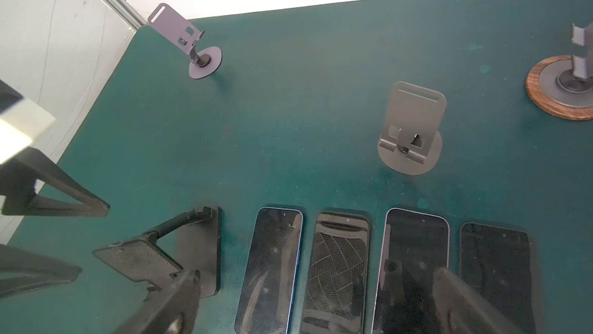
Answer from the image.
Tell me if the grey stand seen at (409,143) is on the left or right side of the fingertips as seen in the image.
right
gripper left of the black phone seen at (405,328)? True or false?
True
The black phone stays where it is. Does the grey stand seen at (409,143) need to move up or down in the image to get there?
down
